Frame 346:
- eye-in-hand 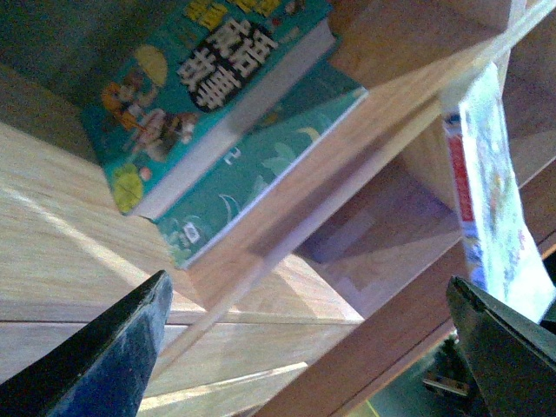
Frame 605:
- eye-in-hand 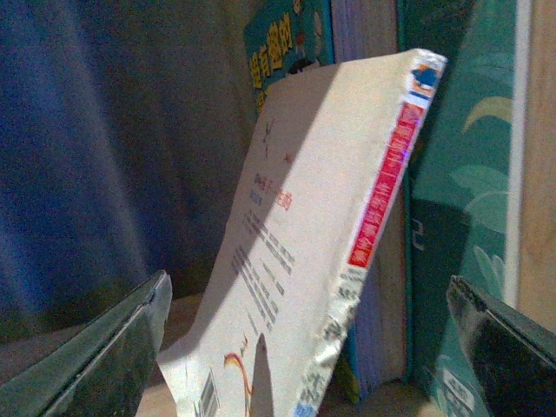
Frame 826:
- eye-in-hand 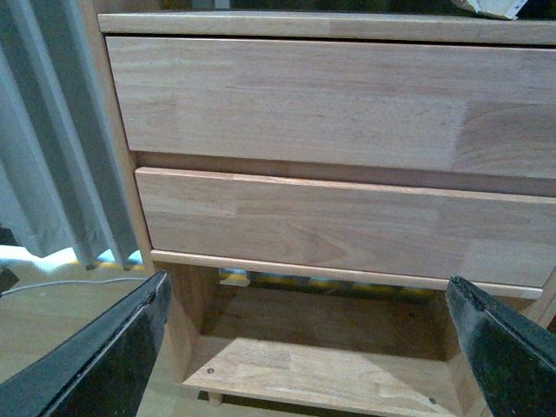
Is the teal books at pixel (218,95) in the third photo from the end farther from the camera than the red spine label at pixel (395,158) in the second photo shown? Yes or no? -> Yes.
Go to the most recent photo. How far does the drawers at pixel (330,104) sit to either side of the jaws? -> Right by 0.05 m.
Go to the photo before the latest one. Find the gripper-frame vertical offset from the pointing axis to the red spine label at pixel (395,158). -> Up by 0.04 m.
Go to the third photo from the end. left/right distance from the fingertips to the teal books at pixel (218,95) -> Left by 0.06 m.
